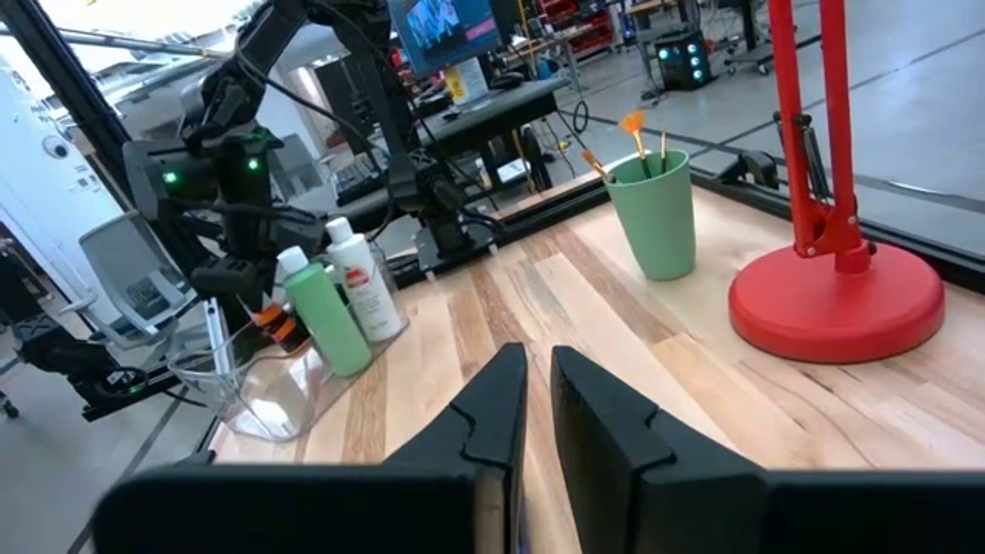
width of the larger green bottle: 4.6 centimetres
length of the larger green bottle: 16.7 centimetres
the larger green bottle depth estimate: 59.6 centimetres
